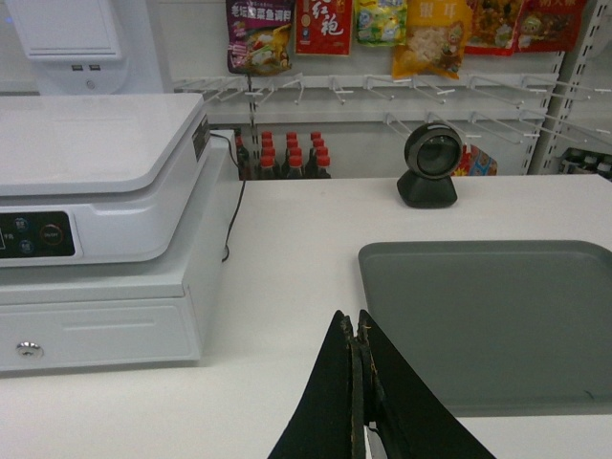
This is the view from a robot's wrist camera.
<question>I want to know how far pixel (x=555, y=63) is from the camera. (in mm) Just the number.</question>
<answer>1093</answer>
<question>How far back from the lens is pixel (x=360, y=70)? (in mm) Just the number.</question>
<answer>1065</answer>
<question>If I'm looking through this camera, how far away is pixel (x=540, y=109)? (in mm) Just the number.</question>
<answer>1160</answer>
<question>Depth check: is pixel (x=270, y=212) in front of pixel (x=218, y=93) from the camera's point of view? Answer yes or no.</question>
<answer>Yes.</answer>
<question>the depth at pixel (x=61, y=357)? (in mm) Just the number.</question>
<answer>343</answer>
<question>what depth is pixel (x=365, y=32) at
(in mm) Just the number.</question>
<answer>984</answer>
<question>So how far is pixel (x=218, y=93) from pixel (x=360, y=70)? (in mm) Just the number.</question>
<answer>396</answer>
